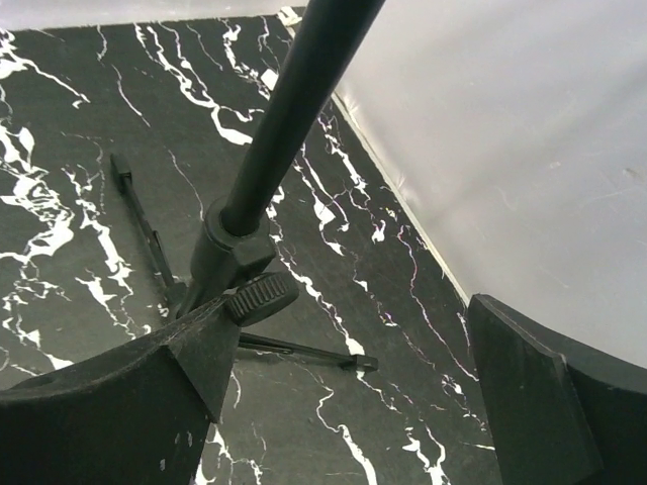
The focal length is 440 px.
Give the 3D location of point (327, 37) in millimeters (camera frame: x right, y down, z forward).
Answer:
(1, -34, 73)

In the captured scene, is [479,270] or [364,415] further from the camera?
[479,270]

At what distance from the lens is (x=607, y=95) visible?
0.254 m

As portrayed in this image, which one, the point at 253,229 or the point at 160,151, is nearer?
the point at 253,229

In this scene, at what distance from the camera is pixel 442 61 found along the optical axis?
1.115 ft

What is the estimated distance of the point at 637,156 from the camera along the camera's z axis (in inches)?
9.90

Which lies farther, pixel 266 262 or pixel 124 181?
pixel 124 181

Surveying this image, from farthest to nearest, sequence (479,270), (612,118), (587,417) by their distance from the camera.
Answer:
(479,270) → (612,118) → (587,417)

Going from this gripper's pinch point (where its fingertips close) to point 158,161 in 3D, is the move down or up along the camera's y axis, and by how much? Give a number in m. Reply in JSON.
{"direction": "up", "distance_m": 0.074}

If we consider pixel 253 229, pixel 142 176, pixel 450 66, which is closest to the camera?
pixel 253 229

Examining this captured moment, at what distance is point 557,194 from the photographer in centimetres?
29.9

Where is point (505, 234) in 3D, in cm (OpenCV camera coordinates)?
(14.9, -0.6, 34.6)

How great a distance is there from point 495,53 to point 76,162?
28.8cm

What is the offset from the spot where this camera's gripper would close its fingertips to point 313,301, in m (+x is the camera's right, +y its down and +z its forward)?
(-0.011, 0.022, 0.155)

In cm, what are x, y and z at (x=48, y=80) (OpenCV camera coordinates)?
(-17.9, -10.6, 30.0)

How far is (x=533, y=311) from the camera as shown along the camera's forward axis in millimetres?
350

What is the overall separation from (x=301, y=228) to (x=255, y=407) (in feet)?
0.419

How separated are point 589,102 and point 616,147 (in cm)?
3.3

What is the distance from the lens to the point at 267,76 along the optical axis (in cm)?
37.6

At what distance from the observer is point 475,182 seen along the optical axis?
35.3 cm

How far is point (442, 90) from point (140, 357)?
0.324 metres

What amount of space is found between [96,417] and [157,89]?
0.306m

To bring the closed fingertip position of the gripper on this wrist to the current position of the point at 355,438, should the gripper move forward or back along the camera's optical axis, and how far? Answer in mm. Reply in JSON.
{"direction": "forward", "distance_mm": 126}

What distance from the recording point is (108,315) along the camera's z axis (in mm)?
253

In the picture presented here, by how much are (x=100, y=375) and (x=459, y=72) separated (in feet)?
1.073

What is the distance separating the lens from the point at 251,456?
0.249 m

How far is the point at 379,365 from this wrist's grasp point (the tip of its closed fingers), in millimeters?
171
